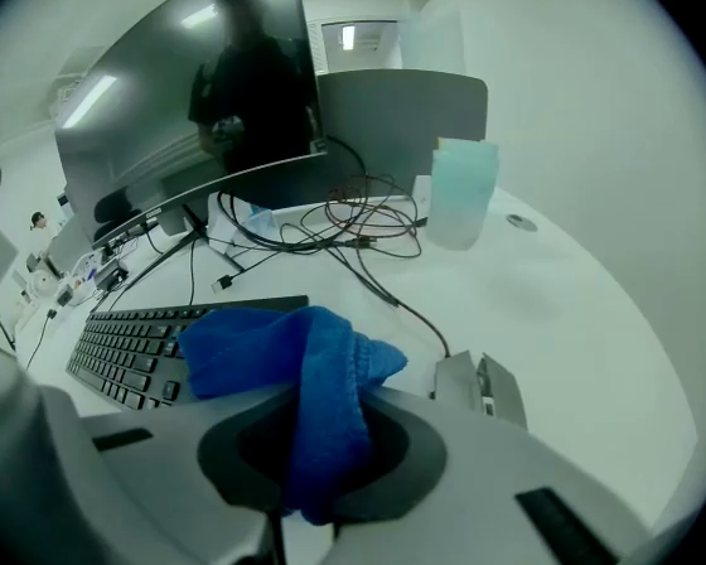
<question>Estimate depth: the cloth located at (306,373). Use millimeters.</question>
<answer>approximately 85 mm</answer>
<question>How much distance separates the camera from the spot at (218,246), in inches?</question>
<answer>approximately 10.5 in</answer>
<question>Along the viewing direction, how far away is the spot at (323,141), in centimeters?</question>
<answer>approximately 20.6 cm</answer>
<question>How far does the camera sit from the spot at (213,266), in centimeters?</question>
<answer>approximately 26.8 cm</answer>
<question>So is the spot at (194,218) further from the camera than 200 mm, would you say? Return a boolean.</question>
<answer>true</answer>
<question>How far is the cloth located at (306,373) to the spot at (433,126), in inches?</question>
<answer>approximately 16.8 in</answer>
